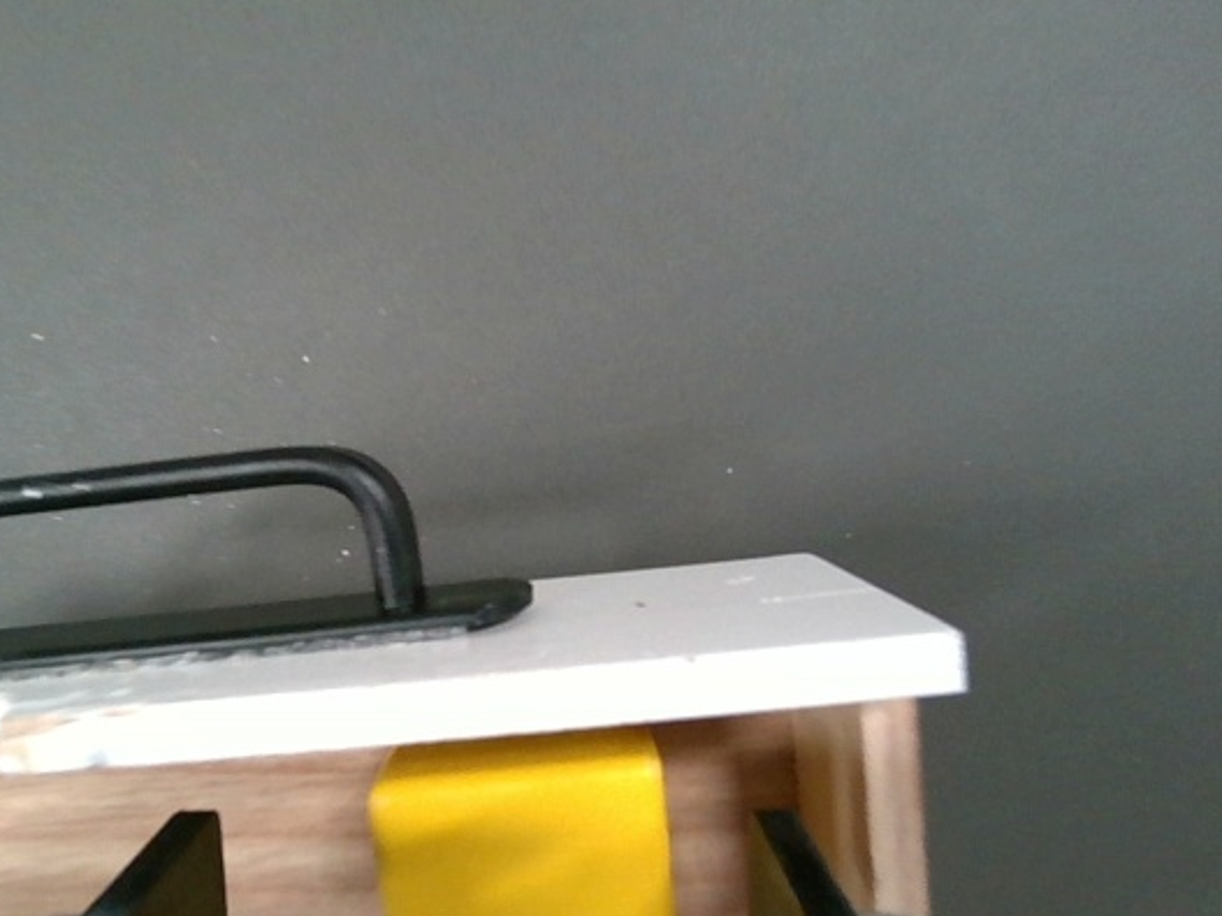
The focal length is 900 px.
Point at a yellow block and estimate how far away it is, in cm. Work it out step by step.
Position in the image: (525, 847)
Edge pixels: (386, 907), (669, 879)
Size in pixels = √((669 − 386)² + (907 − 879)²) = 284 px
Real size ≈ 4.5 cm
Depth = focal length × real size / size in pixels = 900 × 4.5 / 284 = 14.3 cm
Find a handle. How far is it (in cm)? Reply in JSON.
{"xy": [339, 469], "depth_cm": 15.5}
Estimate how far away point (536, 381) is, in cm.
30.2
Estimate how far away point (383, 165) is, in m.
0.294
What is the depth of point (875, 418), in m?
0.304
